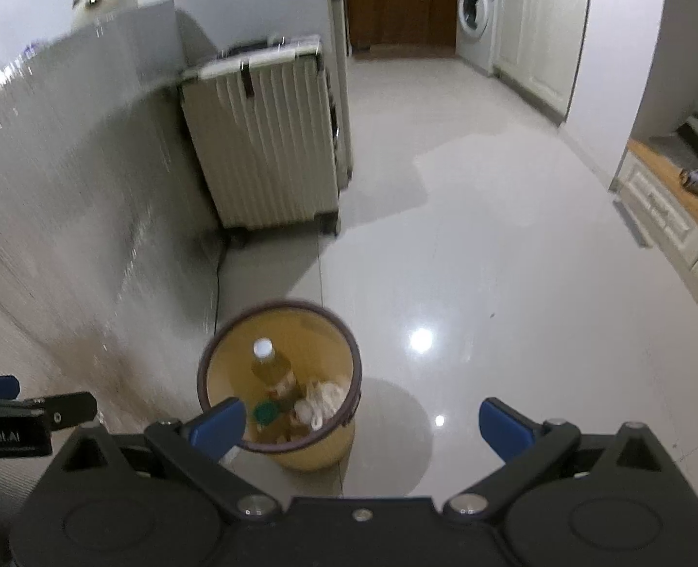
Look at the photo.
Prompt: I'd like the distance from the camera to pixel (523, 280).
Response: around 35.5in

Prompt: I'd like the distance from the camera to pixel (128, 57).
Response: around 19.0in

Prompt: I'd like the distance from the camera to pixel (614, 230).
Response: around 39.8in

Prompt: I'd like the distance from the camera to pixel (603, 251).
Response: around 37.4in

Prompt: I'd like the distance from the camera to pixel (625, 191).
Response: around 42.5in

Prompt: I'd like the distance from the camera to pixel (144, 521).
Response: around 1.7in

